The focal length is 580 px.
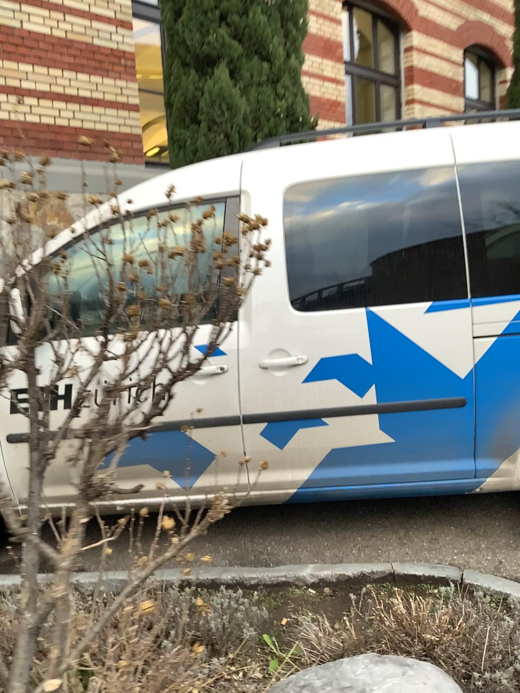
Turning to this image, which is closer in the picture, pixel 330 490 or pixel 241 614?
pixel 241 614

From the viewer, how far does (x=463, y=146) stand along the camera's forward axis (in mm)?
2344

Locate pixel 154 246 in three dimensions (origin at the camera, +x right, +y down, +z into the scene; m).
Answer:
(-0.23, -0.20, 1.24)

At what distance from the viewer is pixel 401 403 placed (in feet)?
7.66

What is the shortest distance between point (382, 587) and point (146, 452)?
1004 millimetres

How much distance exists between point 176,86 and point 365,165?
2.70 metres

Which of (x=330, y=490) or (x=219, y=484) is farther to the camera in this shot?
(x=330, y=490)

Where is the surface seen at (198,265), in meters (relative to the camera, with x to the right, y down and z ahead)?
(-0.12, -0.15, 1.14)

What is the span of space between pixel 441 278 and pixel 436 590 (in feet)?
3.84

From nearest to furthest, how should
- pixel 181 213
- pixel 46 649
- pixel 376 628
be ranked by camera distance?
pixel 181 213 → pixel 46 649 → pixel 376 628

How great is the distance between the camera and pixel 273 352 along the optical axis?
2.32 meters

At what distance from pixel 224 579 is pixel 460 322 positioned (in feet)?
4.34

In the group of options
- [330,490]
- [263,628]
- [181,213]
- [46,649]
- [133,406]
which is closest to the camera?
[133,406]

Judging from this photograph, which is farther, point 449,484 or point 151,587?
point 449,484

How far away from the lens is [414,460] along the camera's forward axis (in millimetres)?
2396

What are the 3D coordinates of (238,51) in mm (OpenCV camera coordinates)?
(-155, -2180, 4363)

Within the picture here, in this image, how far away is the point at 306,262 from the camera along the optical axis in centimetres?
231

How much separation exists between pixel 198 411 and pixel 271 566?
0.68 metres

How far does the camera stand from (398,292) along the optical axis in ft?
7.54

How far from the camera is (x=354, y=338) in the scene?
2305 millimetres

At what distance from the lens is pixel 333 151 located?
2.38 metres

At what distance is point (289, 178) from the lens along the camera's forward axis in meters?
2.35

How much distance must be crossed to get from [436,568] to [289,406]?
84 centimetres
